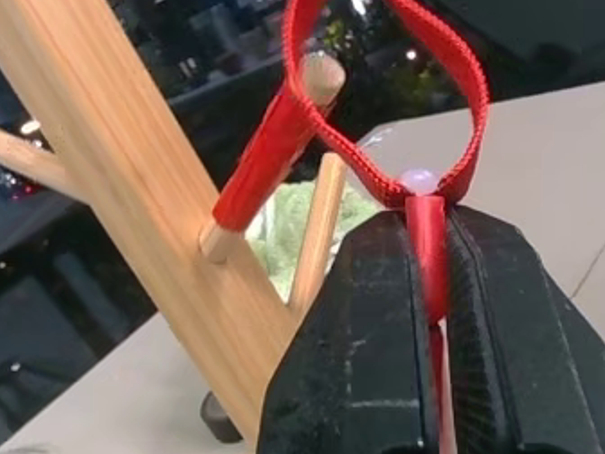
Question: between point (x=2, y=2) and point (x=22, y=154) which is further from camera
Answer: Point (x=22, y=154)

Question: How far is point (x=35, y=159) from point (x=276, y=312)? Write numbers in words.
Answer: Sixty-nine millimetres

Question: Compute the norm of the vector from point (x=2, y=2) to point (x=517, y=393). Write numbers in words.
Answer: One hundred thirty-four millimetres

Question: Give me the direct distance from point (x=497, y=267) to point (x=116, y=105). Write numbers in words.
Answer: One hundred six millimetres

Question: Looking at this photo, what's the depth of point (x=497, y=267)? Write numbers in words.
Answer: Seventy-nine millimetres

